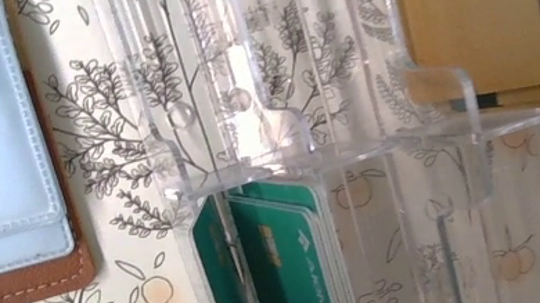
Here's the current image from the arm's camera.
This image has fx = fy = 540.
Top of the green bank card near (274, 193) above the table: 5.4 centimeters
